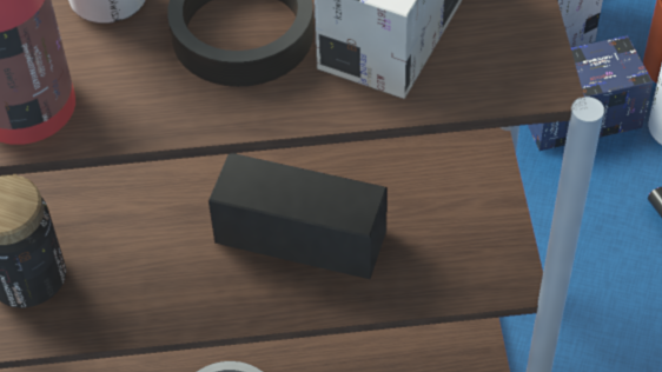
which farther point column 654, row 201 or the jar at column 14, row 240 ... point column 654, row 201
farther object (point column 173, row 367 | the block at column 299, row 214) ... point column 173, row 367
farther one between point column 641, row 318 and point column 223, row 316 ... point column 641, row 318
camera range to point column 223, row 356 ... 1.35m
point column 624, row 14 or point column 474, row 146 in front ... point column 474, row 146
